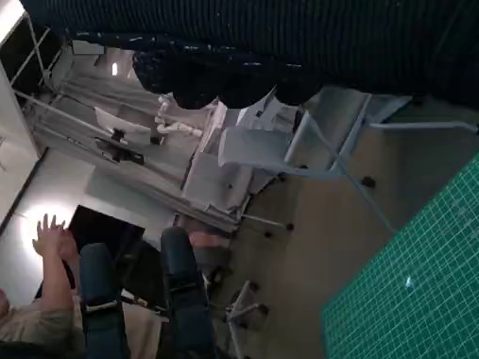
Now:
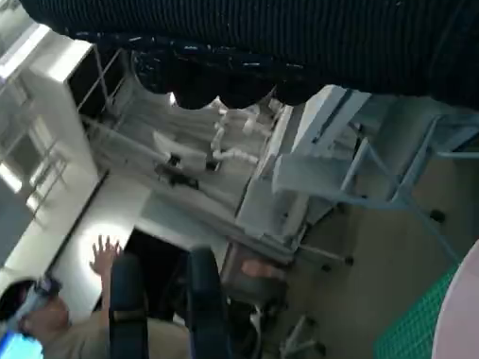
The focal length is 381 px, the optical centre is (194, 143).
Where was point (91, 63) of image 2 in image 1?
[24, 34]
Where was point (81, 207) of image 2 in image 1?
[20, 187]
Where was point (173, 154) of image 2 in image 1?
[116, 129]
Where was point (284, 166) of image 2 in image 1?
[230, 140]
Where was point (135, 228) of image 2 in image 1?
[79, 205]
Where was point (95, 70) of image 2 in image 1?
[30, 41]
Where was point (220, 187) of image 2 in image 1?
[165, 161]
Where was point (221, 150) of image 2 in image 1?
[165, 124]
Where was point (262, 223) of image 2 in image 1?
[207, 195]
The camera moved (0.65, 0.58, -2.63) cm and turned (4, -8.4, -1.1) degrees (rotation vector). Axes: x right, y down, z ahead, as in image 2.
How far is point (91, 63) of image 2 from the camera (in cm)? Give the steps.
Match in image 1: (24, 34)
Lens distortion: small
Corrected for the turn = (24, 34) rotated by (-4, 8.4, 1.1) degrees = (91, 65)
Disparity in y = 65 - 63 = 2 px, too small to triangulate
Estimated depth ≈ 429.6 cm
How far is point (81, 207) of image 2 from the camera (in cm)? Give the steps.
Match in image 1: (20, 187)
Lens distortion: small
Corrected for the turn = (20, 187) rotated by (-4, 8.4, 1.1) degrees = (81, 208)
Disparity in y = 208 - 207 = 1 px, too small to triangulate
Estimated depth ≈ 464.8 cm
